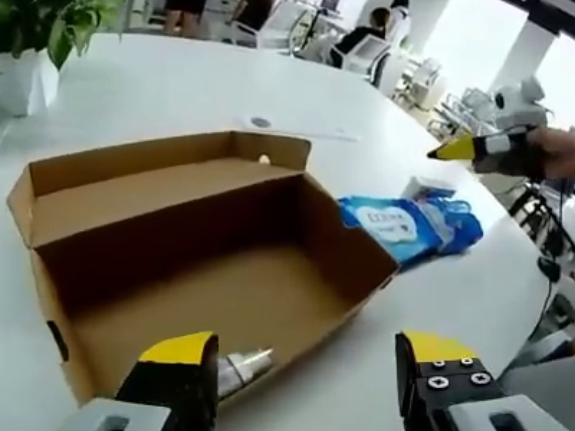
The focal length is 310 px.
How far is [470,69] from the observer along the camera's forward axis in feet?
13.05

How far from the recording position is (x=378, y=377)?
284 mm

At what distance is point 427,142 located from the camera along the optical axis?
0.90m

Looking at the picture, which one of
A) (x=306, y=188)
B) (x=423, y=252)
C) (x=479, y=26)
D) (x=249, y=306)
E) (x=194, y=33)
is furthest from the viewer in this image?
(x=479, y=26)

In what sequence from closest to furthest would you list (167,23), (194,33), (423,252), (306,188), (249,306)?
(249,306) < (306,188) < (423,252) < (167,23) < (194,33)

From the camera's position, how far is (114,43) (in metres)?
0.69

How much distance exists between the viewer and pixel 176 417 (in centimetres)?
6.1

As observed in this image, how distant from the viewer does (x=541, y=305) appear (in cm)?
46.9

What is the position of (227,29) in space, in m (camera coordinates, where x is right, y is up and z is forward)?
(-0.615, 1.796, 2.515)

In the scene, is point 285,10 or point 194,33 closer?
point 285,10

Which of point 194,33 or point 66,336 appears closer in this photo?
point 66,336

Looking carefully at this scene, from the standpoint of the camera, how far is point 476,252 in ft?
1.72

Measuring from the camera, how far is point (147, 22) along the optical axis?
2.32m

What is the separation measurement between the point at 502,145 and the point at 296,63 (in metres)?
0.91

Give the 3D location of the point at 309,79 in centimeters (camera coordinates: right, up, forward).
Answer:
(6.9, 44.9, 93.1)

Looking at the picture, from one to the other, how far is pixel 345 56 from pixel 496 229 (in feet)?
8.88

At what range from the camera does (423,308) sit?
37.7 cm

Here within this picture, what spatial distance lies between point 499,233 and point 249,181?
26.02 inches

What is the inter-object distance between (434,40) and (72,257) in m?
5.91

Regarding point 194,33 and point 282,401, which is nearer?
point 282,401

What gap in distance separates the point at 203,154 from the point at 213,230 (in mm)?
152

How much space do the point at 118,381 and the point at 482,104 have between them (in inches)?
191.96

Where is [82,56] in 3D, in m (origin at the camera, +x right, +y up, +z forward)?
(-0.550, 0.404, 0.580)
